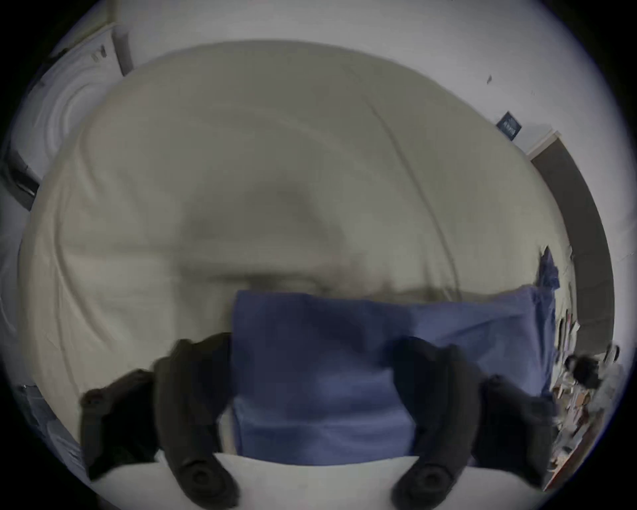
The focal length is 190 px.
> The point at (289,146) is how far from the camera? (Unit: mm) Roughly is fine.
139
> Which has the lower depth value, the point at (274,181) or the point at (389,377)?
point at (389,377)
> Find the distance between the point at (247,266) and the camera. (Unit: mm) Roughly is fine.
107
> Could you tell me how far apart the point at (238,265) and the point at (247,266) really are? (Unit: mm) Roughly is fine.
6
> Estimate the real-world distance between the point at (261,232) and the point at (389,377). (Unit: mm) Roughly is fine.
120
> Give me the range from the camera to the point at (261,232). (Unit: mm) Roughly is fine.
115
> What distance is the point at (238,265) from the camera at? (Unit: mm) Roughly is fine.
106
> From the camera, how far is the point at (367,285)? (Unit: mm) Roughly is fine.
118
